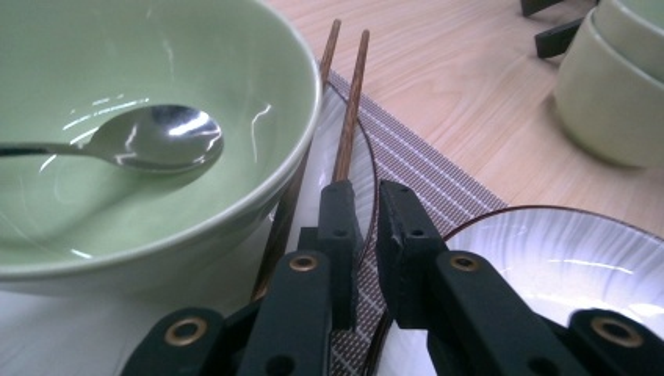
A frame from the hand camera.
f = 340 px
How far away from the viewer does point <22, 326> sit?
Close to 0.116 m.

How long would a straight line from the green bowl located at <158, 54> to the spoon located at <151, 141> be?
Just about 0.040 m.

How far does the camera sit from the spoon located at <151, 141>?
Estimated at 0.135 m.

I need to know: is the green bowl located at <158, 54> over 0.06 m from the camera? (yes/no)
yes

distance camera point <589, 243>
Depth: 0.144 m.

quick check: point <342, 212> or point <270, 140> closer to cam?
Point <342, 212> is closest.

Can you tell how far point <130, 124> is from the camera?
0.133 m from the camera.

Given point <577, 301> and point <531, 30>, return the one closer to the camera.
Point <577, 301> is closer to the camera.

